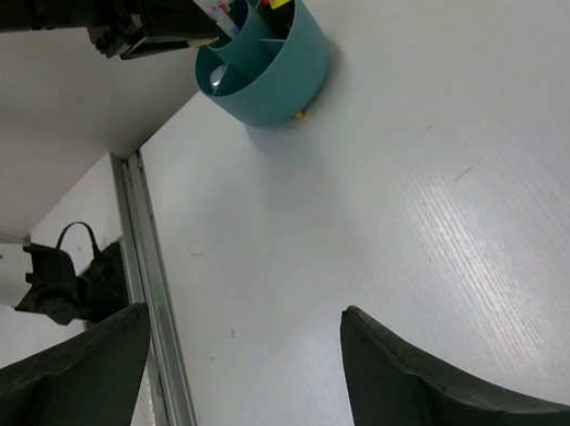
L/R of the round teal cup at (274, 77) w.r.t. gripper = right
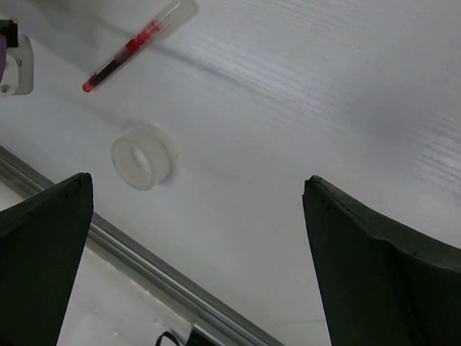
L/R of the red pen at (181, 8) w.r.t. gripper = left
